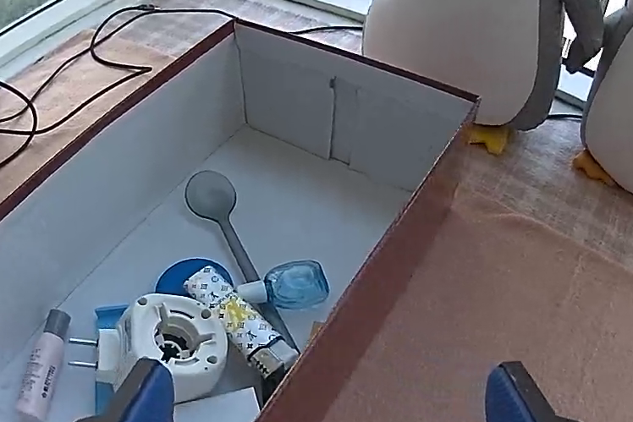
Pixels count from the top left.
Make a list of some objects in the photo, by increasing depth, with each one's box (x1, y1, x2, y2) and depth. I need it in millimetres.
- white round plastic part: [97, 293, 228, 403]; 281 mm
- blue transparent bottle: [237, 260, 329, 310]; 320 mm
- gray spoon: [185, 170, 298, 349]; 371 mm

